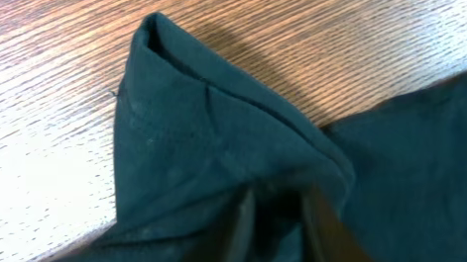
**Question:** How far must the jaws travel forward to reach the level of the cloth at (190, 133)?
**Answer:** About 1.0 inches

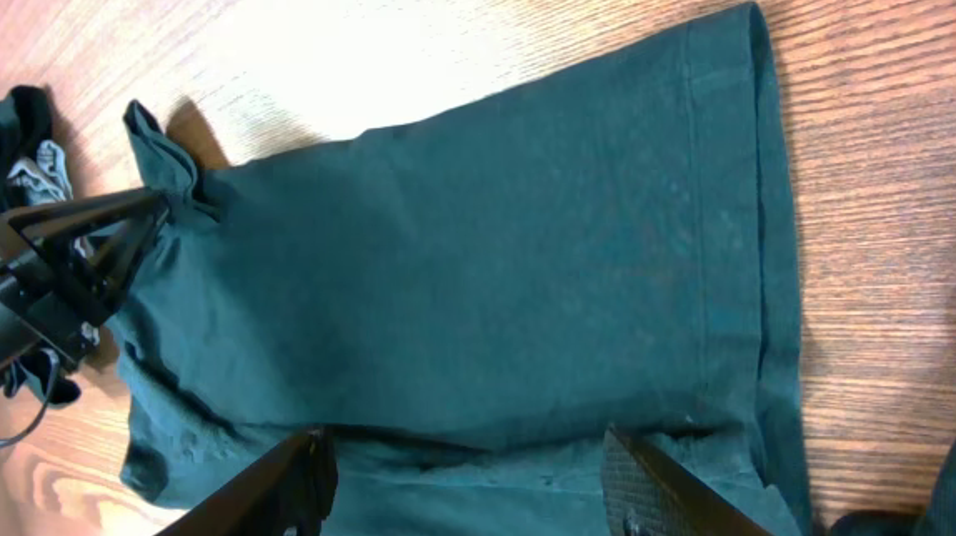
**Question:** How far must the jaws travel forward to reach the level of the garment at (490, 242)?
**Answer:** About 6.8 inches

